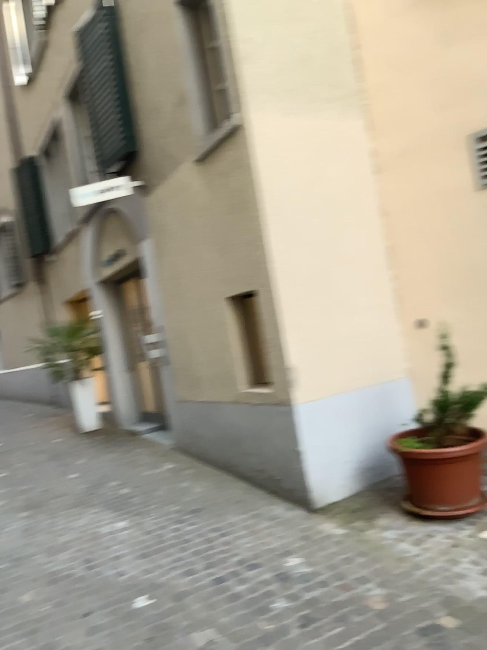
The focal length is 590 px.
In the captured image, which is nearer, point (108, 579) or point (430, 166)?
point (108, 579)

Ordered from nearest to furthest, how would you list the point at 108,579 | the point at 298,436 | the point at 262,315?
the point at 108,579
the point at 298,436
the point at 262,315

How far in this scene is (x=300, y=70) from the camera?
14.1 feet

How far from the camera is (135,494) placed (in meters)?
4.72

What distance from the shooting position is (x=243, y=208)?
13.7ft

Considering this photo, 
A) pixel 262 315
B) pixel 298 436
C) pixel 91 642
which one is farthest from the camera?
pixel 262 315

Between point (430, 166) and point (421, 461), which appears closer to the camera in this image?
point (421, 461)

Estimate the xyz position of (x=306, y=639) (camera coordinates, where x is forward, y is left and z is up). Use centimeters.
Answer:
(251, -27, -134)

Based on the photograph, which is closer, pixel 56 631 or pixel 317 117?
pixel 56 631

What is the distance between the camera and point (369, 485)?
420 cm

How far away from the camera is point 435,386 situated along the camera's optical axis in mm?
4256

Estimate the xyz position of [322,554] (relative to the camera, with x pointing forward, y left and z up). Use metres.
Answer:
(3.26, -0.44, -1.27)

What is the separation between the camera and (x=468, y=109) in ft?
12.6

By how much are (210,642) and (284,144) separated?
10.2 ft

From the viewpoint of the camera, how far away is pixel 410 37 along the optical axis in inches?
162

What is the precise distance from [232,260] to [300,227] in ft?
1.90

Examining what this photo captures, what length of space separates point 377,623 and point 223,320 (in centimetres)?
261

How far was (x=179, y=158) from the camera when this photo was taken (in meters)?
4.94

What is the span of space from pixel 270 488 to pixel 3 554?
1.88 meters

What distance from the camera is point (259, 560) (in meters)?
3.29

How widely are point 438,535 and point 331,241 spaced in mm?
2084

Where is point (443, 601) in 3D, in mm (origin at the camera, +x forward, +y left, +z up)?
(2671, -907, -1252)

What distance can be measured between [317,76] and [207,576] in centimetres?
347
